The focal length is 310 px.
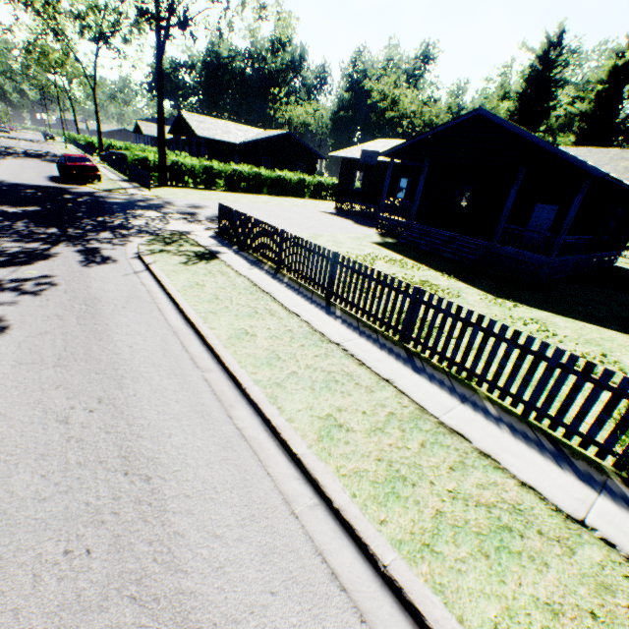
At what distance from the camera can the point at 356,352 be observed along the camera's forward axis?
19.4 feet

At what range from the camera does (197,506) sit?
9.92 feet

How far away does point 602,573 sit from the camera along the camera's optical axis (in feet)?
9.52

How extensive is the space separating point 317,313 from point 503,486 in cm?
467

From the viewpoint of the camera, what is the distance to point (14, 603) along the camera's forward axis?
7.29ft

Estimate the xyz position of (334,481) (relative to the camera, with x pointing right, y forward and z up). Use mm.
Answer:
(215, 3363, -1781)

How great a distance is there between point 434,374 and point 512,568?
3039mm

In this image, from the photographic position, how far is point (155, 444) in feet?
11.7

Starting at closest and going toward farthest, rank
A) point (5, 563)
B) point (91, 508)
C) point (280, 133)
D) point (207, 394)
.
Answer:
point (5, 563), point (91, 508), point (207, 394), point (280, 133)

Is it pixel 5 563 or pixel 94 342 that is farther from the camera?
pixel 94 342

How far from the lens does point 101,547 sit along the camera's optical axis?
2604mm

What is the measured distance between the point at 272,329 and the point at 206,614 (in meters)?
4.34

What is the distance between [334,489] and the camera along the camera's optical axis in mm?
3270

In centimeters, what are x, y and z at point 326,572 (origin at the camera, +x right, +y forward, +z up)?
(11, 269, -221)

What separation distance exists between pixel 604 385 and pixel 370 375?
3100 millimetres

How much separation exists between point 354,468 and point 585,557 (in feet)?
7.50

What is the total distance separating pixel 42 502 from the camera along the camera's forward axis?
2.85 meters

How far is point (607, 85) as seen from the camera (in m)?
41.3

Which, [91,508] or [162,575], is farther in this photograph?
[91,508]

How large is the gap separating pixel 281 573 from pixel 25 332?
542 cm

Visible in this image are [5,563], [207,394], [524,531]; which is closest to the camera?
[5,563]

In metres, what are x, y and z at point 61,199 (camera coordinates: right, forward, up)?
(-12.25, 15.23, 5.59)
